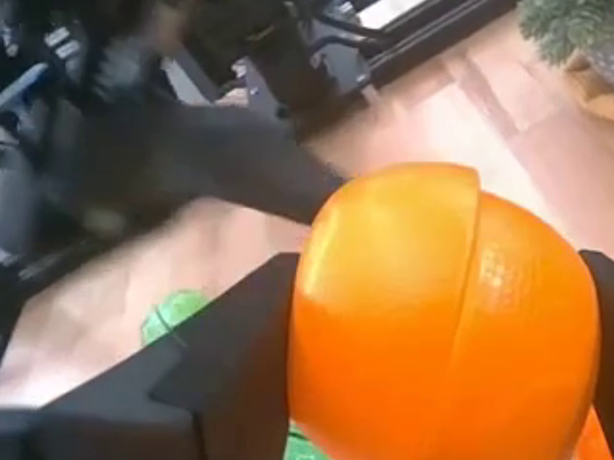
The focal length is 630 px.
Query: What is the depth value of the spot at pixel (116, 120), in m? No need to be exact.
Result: 0.18 m
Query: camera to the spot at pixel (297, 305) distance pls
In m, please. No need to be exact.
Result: 0.09 m
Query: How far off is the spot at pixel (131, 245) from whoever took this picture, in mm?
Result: 612 mm
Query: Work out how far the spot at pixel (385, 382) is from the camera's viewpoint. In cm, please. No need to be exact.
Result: 9 cm
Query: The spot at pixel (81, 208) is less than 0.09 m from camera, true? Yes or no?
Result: no
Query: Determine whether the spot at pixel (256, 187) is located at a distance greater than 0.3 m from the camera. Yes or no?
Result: no
